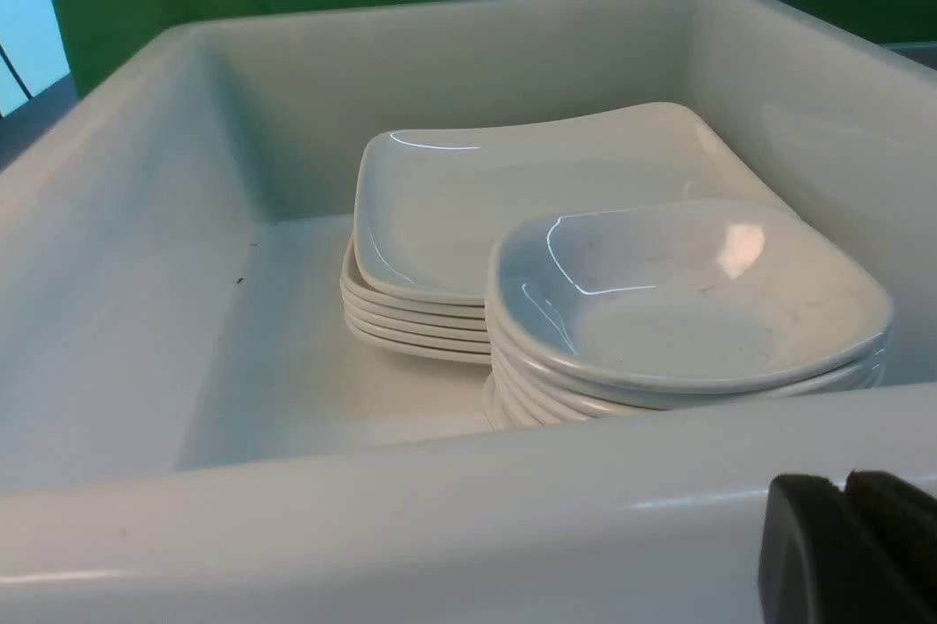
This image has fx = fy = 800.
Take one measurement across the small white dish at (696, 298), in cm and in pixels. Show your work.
True span ≈ 12.4 cm
Edge pixels: (488, 296), (888, 296)
Apparent span = 888 − 488 = 400 px
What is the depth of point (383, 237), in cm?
44.0
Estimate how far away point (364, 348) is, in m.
0.446
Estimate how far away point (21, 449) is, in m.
0.259
